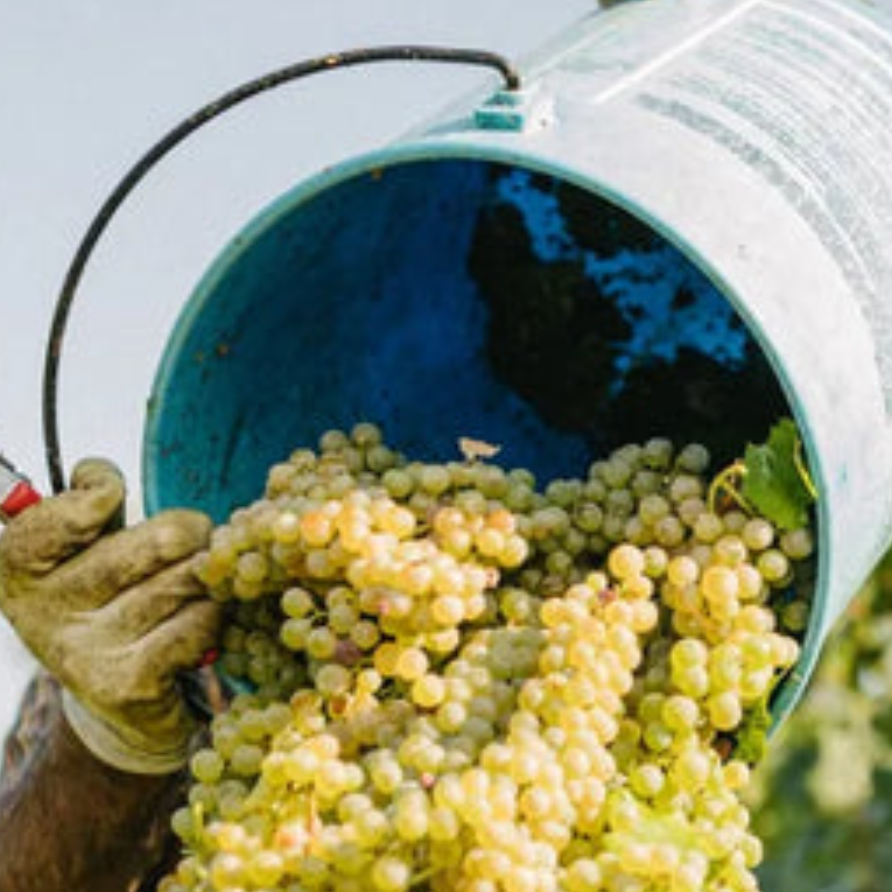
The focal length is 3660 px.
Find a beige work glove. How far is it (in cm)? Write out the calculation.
Position in the image: (110, 613)
Edge pixels: (75, 470), (162, 771)
Apparent span = √((162 − 75)² + (771 − 470)²) = 313 px
Actual span ≈ 12.1 cm
Distance from the camera = focal length × actual span / apparent span = 3660 × 12.1 / 313 = 141.5 cm
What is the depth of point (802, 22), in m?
1.496
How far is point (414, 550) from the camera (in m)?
1.323
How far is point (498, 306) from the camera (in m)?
1.578
